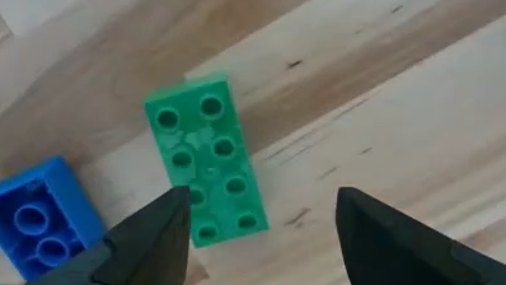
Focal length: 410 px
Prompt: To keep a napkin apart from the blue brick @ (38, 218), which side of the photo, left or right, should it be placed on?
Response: right

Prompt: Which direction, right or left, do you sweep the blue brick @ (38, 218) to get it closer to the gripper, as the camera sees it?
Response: right

